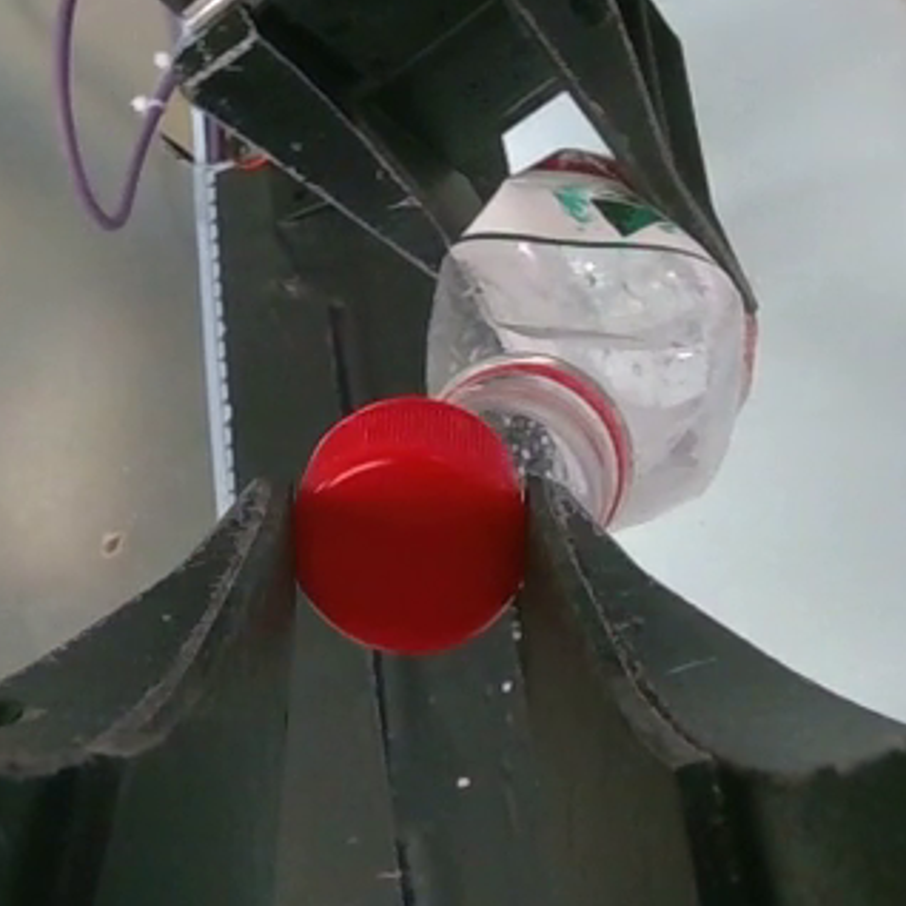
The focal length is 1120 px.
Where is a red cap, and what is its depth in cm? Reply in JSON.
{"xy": [414, 494], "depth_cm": 13.1}
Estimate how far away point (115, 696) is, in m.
0.077
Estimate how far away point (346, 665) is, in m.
0.441
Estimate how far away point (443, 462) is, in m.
0.131
